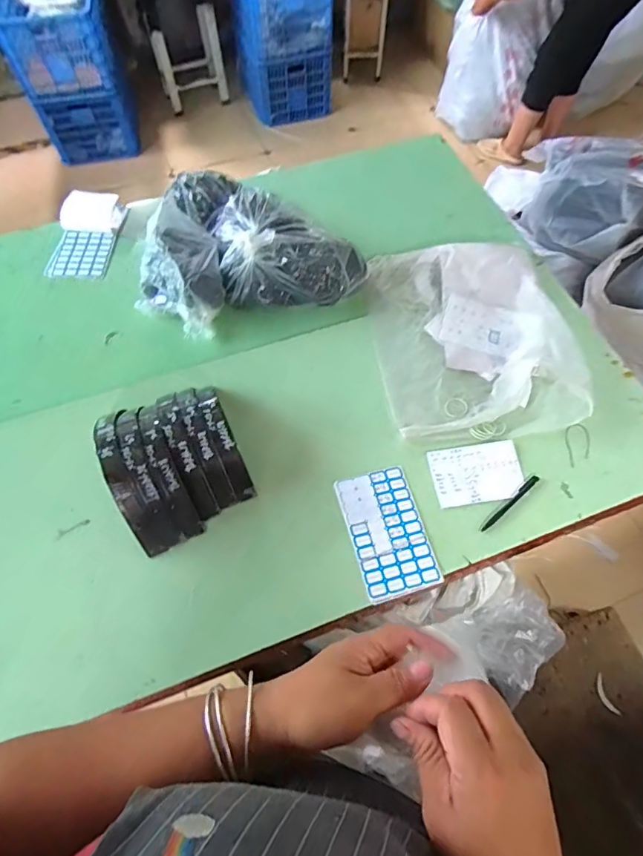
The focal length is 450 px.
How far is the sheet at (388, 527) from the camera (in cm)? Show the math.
Opposite edges: (370, 472), (409, 594)
Real size across the line of sight ≈ 21.4 cm
Size in the image = √((409 − 370)² + (594 − 472)²) = 128 px
Distance from the camera = focal length × real size / size in the image = 450 × 21.4 / 128 = 75.2 cm
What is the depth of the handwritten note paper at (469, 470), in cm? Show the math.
Opposite edges: (432, 481), (520, 468)
Real size across the line of sight ≈ 15.9 cm
Size in the image = √((520 − 432)² + (481 − 468)²) = 89 px
Distance from the camera = focal length × real size / size in the image = 450 × 15.9 / 89 = 80.4 cm
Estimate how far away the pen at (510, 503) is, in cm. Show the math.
Opposite edges: (481, 532), (538, 476)
Real size across the line of sight ≈ 13.6 cm
Size in the image = √((538 − 481)² + (532 − 476)²) = 80 px
Distance from the camera = focal length × real size / size in the image = 450 × 13.6 / 80 = 76.5 cm
